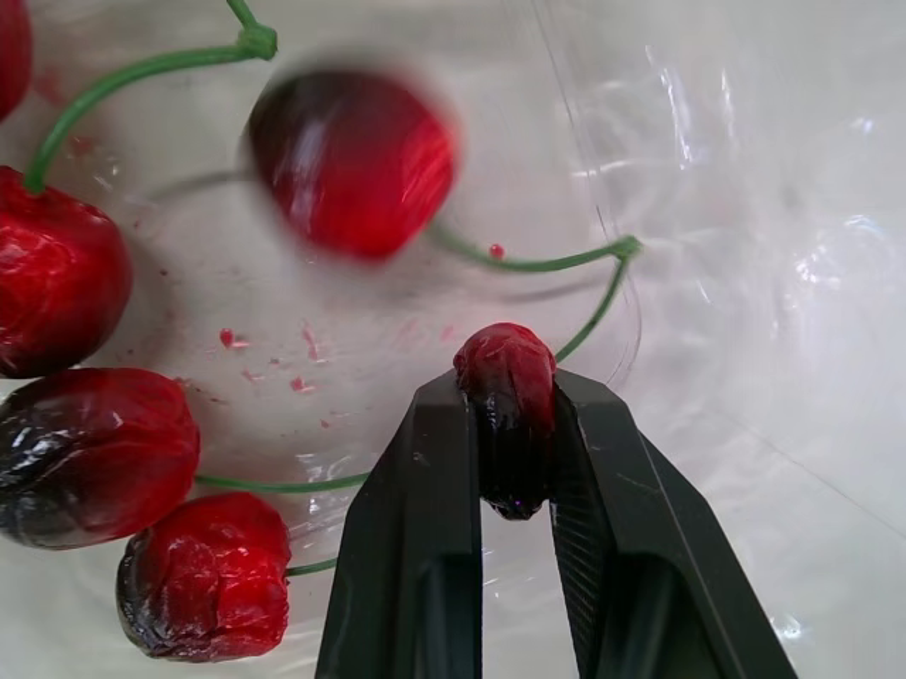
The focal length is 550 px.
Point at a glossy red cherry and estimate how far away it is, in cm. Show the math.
Position in the image: (200, 579)
Opposite edges: (118, 577), (285, 577)
Size in pixels = 285 − 118 = 167 px
Physical size ≈ 3.0 cm
Distance from the camera = focal length × physical size / size in pixels = 550 × 3.0 / 167 = 9.9 cm
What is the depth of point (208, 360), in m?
0.108
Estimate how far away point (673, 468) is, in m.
0.070
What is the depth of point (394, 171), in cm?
8.4
